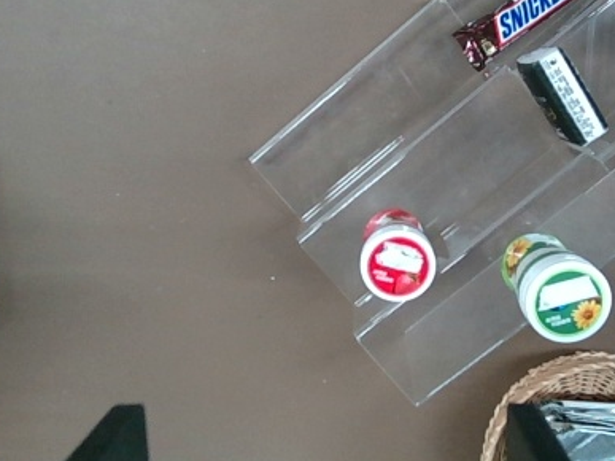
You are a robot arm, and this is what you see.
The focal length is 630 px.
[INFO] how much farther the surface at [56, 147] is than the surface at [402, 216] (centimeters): 17.9
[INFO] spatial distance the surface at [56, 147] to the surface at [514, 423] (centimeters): 57.1
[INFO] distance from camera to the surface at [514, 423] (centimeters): 13.0
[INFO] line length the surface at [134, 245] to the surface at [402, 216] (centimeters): 30.6
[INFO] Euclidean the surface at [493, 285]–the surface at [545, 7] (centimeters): 24.7
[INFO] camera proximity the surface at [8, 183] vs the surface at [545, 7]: surface at [545, 7]
